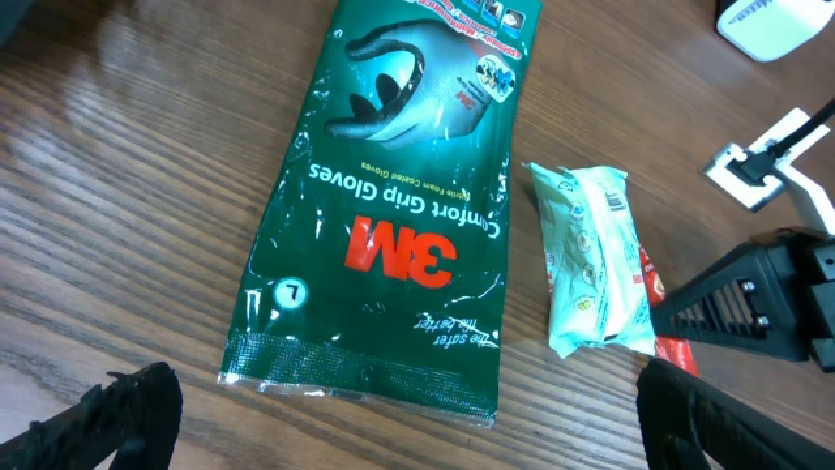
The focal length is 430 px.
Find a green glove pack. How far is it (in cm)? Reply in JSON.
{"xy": [367, 320], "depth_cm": 21.2}
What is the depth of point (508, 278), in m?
0.265
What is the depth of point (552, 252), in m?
0.271
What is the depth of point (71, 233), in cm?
18.6
